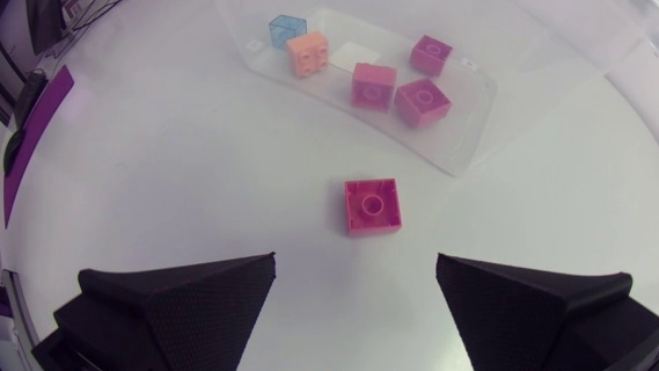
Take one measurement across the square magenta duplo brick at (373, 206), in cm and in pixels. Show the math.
Physical span: about 3.3 cm
Endpoints: (347, 208), (399, 205)
Span in pixels = sqrt((399 - 347)^2 + (208 - 205)^2) = 52 px
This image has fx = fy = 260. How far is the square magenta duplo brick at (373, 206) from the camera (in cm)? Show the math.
Depth = focal length * physical span / span in pixels = 260 * 3.3 / 52 = 16.5 cm
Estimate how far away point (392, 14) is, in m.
0.27
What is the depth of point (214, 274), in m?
0.06
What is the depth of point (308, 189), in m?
0.18
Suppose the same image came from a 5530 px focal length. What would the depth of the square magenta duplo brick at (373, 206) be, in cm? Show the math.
Depth = focal length * physical span / span in pixels = 5530 * 3.3 / 52 = 350.9 cm
